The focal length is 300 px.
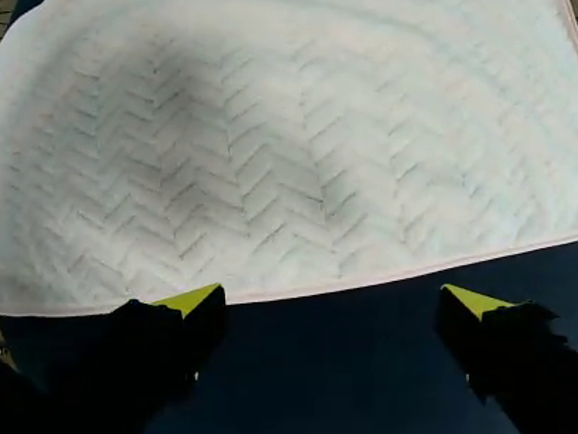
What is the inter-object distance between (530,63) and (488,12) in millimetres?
65

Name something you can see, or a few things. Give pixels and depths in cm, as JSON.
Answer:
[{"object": "towel", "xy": [286, 124], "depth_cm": 18.8}]

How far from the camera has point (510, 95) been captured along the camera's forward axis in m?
0.18

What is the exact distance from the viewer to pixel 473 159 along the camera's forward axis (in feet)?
0.61

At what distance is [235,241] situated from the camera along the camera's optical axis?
18.8 centimetres

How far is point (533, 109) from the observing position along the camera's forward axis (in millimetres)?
183

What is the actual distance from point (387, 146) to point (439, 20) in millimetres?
133

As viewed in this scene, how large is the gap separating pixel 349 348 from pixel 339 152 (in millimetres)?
134

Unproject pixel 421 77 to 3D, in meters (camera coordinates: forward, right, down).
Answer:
(0.187, 0.096, -0.103)

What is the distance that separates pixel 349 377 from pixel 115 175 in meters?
0.22

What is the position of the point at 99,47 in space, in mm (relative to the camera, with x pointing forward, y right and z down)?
(194, -176, -140)

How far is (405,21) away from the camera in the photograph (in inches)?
7.43

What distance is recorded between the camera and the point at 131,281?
0.19 m

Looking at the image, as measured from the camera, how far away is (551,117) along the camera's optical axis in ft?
0.60

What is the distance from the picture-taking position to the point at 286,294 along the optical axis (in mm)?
188
